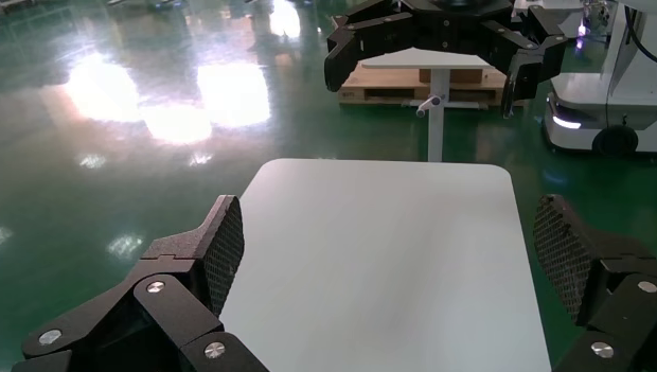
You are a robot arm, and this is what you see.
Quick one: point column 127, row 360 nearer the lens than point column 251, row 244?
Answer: Yes.
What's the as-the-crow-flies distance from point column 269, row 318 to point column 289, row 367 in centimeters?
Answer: 8.8 centimeters.
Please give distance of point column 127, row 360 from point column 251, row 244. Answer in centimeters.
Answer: 70.5 centimeters.
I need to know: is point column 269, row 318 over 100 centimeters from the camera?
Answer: No.
